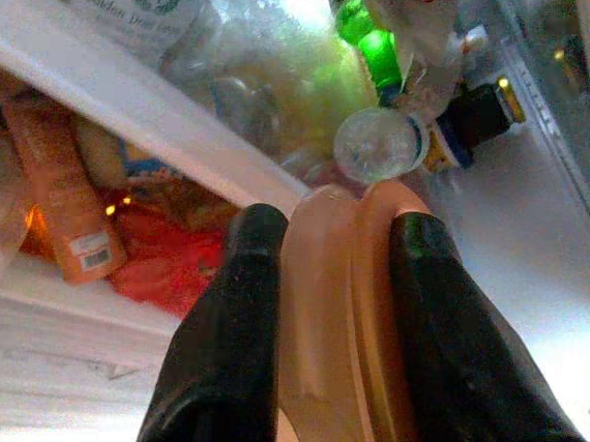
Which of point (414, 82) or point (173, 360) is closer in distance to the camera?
point (173, 360)

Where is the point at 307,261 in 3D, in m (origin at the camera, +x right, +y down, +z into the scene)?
(0.003, 0.008, 0.082)

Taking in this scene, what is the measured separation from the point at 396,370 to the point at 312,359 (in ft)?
0.05

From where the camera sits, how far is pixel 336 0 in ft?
1.40

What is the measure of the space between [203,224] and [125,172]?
84mm

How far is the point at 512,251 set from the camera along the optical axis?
49.6 cm

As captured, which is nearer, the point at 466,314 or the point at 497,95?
the point at 466,314

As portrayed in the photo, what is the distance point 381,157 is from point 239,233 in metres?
0.25

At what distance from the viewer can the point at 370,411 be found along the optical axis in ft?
0.21

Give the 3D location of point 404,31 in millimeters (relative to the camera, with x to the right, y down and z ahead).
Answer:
(93, -162, 353)

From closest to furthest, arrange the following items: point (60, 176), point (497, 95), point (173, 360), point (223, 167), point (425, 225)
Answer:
point (173, 360), point (425, 225), point (223, 167), point (60, 176), point (497, 95)

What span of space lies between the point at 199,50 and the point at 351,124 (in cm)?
14.5

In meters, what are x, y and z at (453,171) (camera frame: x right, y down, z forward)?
(0.216, -0.068, 0.567)

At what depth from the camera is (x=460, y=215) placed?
54.8 centimetres

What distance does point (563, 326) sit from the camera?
447mm

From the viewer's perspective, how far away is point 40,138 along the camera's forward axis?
30.8 centimetres

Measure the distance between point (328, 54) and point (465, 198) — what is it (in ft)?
0.87

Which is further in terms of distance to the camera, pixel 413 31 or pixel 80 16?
pixel 413 31

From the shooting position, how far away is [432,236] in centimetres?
8.0

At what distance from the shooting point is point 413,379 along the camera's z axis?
6.4 cm

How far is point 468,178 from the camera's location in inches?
21.93

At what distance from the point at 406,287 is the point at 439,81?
0.42 metres

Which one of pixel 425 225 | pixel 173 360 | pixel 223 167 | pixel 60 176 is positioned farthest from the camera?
pixel 60 176
